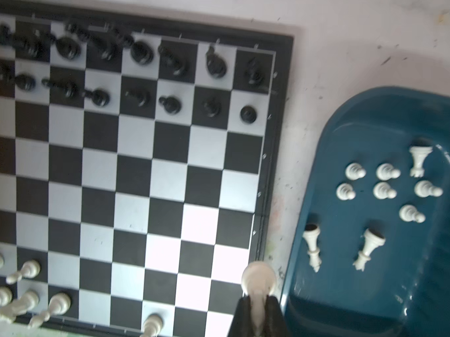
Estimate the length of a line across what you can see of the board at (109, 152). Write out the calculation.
True span ≈ 31.8 cm
Edges: (84, 333), (129, 15)
Span in pixels = sqrt((129 - 84)^2 + (333 - 15)^2) = 321 px
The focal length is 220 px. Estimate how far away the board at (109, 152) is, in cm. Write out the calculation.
Distance = focal length * true span / span in pixels = 220 * 31.8 / 321 = 21.8 cm
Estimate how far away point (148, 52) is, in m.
0.204
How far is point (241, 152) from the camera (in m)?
0.217
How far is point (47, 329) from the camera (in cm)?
27.6
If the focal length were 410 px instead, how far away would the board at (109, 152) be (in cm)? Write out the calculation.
Distance = focal length * true span / span in pixels = 410 * 31.8 / 321 = 40.6 cm
